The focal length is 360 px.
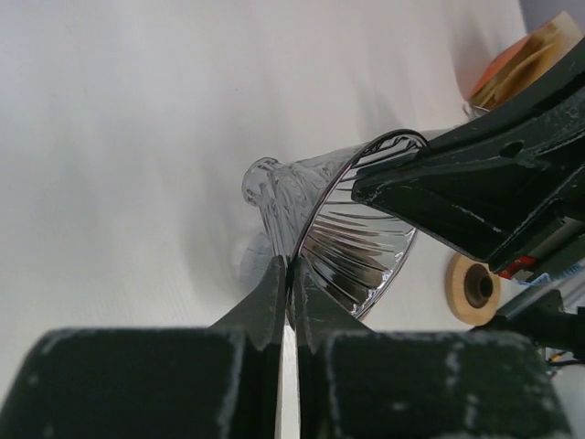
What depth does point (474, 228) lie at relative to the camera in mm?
181

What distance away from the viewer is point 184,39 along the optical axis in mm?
369

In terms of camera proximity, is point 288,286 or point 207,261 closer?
point 288,286

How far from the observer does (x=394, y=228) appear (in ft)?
0.666

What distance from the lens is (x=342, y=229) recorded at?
0.645 feet

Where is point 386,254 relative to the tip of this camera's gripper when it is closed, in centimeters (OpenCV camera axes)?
(5.5, 0.4, 5.3)

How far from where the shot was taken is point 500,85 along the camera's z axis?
0.557 metres

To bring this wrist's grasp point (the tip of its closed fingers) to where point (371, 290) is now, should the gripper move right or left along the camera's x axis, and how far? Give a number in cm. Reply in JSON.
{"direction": "right", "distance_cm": 4.6}

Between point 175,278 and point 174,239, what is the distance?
0.038 metres

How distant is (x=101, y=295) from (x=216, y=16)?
31.3 centimetres

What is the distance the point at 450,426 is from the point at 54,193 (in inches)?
13.86

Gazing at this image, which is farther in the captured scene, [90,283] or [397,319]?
[397,319]

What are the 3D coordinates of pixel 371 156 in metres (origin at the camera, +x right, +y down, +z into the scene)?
(0.041, -0.031, 0.186)

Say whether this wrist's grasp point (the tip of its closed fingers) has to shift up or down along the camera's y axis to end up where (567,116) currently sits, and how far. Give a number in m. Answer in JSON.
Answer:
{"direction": "up", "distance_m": 0.056}

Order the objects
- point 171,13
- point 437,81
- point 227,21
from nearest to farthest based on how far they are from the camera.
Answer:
point 171,13
point 227,21
point 437,81

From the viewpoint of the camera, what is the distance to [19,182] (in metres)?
0.291

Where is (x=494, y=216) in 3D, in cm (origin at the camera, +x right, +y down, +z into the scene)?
(10.1, 0.0, 17.4)

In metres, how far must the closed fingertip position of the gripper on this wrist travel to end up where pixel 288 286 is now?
0.036

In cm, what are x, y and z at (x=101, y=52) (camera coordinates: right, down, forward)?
(-17.9, -15.3, 33.1)

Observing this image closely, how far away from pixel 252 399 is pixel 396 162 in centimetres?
15.8

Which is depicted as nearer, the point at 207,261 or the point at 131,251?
the point at 131,251

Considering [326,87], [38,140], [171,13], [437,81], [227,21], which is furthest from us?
[437,81]

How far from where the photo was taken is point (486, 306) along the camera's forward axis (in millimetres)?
546

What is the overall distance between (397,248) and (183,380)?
18.8cm

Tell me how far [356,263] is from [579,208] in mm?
104

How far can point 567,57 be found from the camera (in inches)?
5.95

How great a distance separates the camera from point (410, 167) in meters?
0.177
